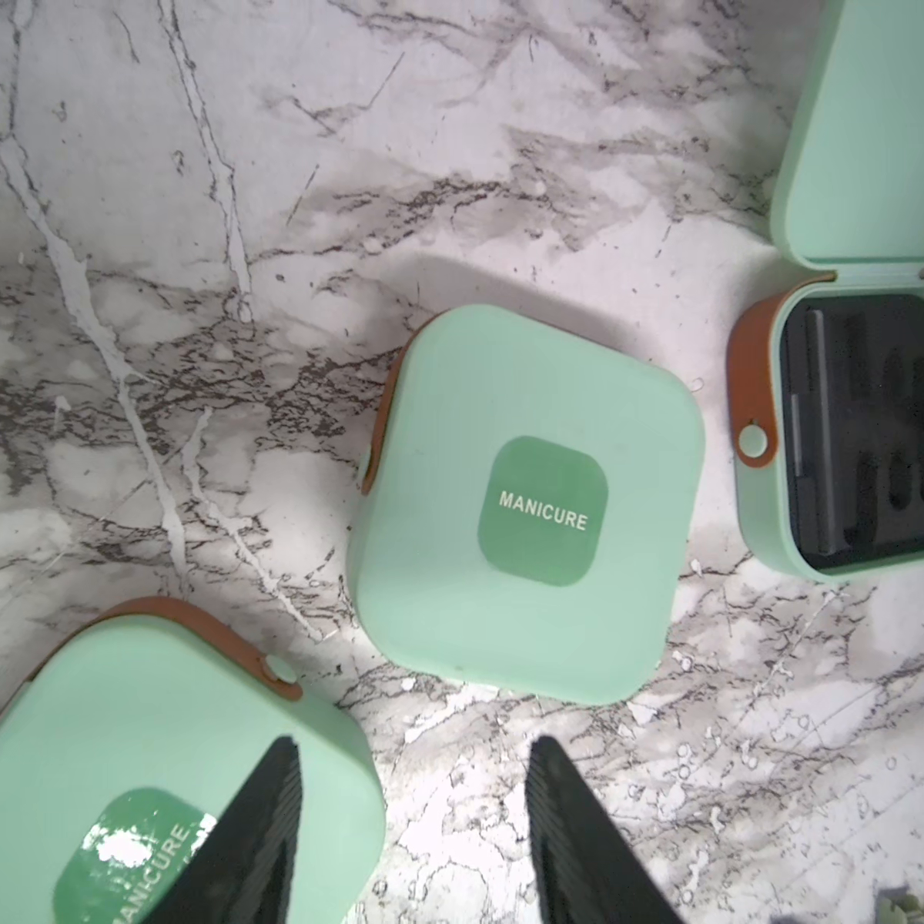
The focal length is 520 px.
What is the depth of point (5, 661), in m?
0.15
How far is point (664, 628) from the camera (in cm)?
16.6
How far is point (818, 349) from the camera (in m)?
0.18
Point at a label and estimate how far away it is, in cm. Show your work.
Position in the image: (550, 486)
Edge pixels: (526, 577), (559, 445)
Size in pixels = sqrt((559 - 526)**2 + (577 - 445)**2) = 136 px
True size ~ 3.9 cm
Depth = focal length * true size / size in pixels = 520 * 3.9 / 136 = 14.9 cm
